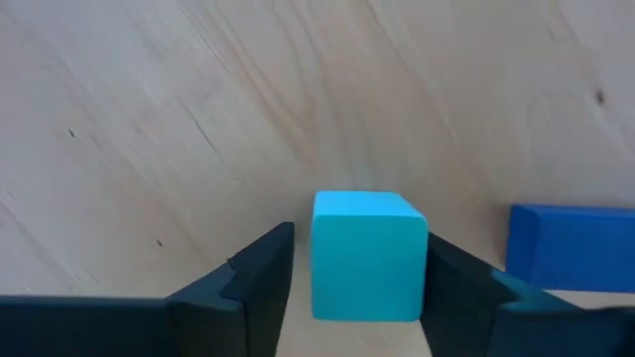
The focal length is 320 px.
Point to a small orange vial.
Not in frame.
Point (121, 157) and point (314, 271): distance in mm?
91
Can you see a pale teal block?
Yes.
